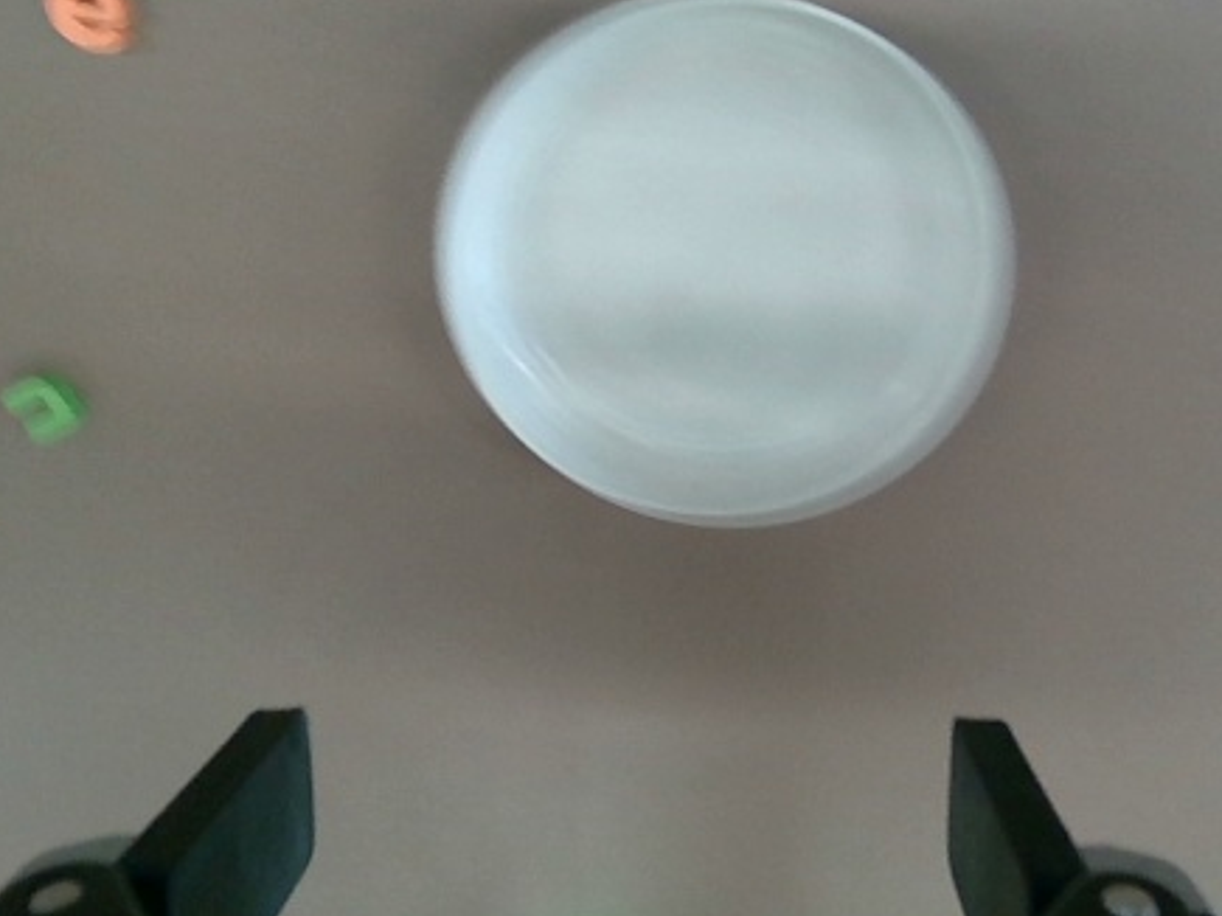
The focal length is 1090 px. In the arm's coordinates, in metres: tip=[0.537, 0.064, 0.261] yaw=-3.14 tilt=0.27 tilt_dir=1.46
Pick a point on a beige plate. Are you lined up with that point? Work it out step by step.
Beige plate: pixel (726, 254)
Going straight down, the gripper lands at: (696, 242)
Offset right in the image ≈ 0.011 m
Offset up in the image ≈ -0.005 m
Image right, in the arm's axes = (cos(yaw), sin(yaw)) = (cos(-3.14), sin(-3.14)) = (-1.000, -0.002)
Image up, in the arm's axes = (-sin(yaw), cos(yaw)) = (0.002, -1.000)
Move = offset right × image right + offset up × image up = 0.011 × (-1.000, -0.002) + (-0.005) × (0.002, -1.000) = (-0.011, 0.005) m
Goal = tip + move = (0.537, 0.064) + (-0.011, 0.005) = (0.526, 0.069) m
Length of the move = √((-0.011)² + 0.005²) = 0.012 m
Lined up (within 0.02 m)? 0.012 < 0.02, so yes
